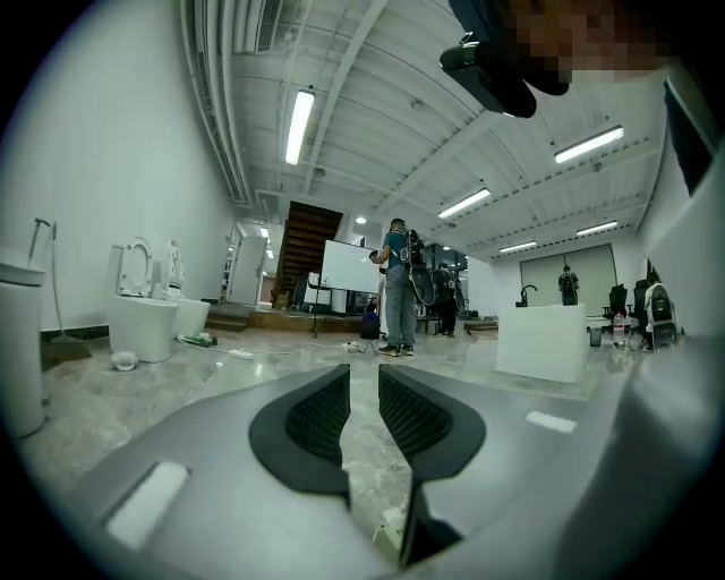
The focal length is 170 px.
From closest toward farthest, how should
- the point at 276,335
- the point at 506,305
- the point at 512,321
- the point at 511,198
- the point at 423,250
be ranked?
1. the point at 512,321
2. the point at 423,250
3. the point at 276,335
4. the point at 511,198
5. the point at 506,305

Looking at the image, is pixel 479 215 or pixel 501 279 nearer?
pixel 479 215

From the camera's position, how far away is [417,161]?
231.0 cm

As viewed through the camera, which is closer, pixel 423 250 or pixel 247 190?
pixel 423 250

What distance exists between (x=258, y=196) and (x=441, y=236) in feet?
15.441

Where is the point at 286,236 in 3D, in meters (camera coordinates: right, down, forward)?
(-2.029, -1.256, 4.074)

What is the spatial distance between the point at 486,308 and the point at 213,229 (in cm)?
817.8

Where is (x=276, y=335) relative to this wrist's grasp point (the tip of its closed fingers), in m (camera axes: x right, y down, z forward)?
(-1.257, 0.673, 2.104)

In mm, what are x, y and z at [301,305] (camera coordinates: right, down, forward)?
(-1673, 542, 4351)

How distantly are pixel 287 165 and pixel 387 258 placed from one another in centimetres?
245.8

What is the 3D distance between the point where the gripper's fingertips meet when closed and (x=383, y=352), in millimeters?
1856

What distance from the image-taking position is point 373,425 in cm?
59.8

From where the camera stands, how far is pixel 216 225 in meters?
2.585

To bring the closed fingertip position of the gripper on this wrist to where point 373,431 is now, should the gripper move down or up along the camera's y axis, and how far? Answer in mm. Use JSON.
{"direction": "down", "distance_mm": 533}

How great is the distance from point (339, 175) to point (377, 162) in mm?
761

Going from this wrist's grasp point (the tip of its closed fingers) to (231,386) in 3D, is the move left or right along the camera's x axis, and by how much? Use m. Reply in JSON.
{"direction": "left", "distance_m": 0.727}

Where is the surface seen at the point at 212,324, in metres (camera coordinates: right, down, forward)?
(-2.166, 0.565, 1.915)

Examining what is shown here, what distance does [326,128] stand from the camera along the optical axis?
1.805 m

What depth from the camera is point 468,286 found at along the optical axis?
6170 millimetres

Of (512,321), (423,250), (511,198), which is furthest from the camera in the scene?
(511,198)

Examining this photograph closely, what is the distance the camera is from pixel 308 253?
4552 mm

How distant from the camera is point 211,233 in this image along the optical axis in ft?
7.958

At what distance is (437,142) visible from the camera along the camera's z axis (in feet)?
6.177

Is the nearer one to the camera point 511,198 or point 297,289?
point 511,198

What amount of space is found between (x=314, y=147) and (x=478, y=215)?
11.528 feet

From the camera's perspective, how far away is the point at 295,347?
1.778m

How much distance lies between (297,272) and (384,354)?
395.7 centimetres
